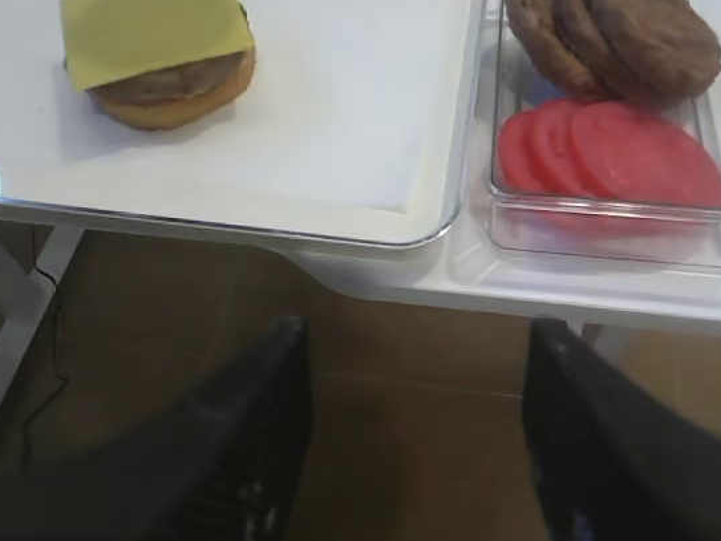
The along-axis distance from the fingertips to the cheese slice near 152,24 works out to 26 centimetres.
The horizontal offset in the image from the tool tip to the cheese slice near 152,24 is 14 centimetres to the left.
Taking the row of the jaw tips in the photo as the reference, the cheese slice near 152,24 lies above it.
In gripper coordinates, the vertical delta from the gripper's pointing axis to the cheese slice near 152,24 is 4 centimetres up.
